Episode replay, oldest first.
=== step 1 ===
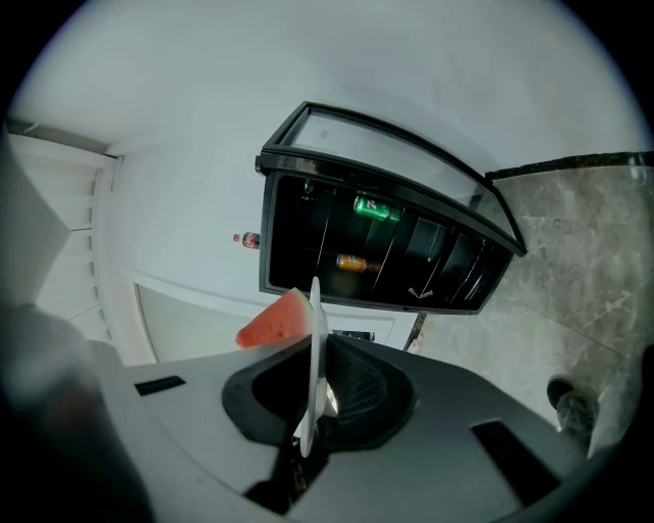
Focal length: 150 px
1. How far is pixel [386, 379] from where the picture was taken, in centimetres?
Around 5.7cm.
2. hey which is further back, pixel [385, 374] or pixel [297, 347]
I'd go with pixel [297, 347].
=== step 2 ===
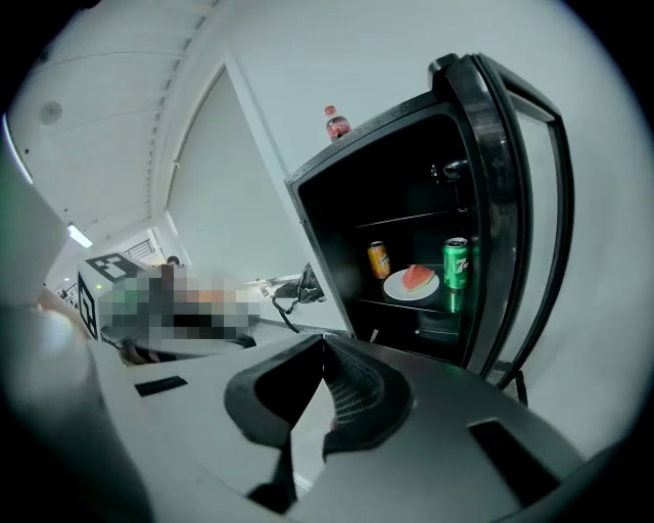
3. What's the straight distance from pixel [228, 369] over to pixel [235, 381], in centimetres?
Straight line: 1.0cm.
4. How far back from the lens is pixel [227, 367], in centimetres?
I'd estimate 5.7cm.
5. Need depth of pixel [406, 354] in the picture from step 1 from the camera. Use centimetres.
6.8cm.
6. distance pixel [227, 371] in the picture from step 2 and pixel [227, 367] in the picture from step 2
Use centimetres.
Around 0.3cm, point to point.
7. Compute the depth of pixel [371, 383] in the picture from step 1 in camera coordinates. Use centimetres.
Its depth is about 6.3cm.
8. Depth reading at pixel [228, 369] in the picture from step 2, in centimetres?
About 5.5cm.
